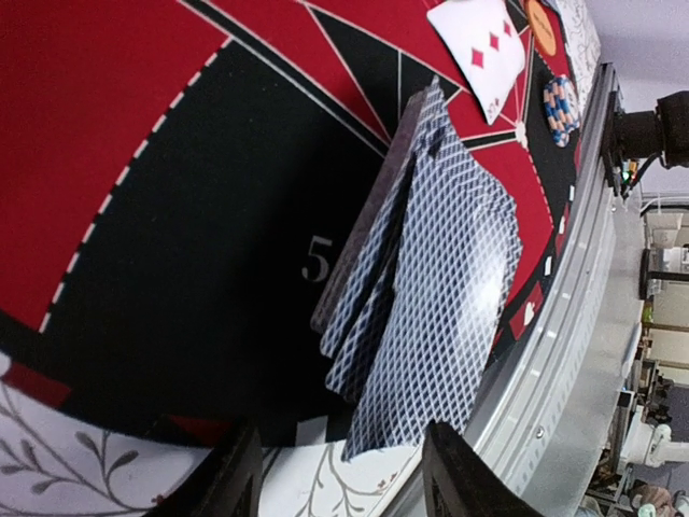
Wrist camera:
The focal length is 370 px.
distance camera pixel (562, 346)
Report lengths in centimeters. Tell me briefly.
Pixel (562, 346) sits 24.7 centimeters from the camera.
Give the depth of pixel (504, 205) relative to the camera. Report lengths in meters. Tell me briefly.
In camera coordinates, pixel (504, 205) has a depth of 0.133 meters.
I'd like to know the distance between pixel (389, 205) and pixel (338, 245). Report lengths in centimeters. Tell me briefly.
Taking depth into account, pixel (389, 205) and pixel (338, 245) are 2.7 centimeters apart.
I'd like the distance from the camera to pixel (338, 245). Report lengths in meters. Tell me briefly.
The depth of pixel (338, 245) is 0.110 meters.
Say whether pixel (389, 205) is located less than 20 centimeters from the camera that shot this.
Yes
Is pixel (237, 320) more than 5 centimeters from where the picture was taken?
Yes
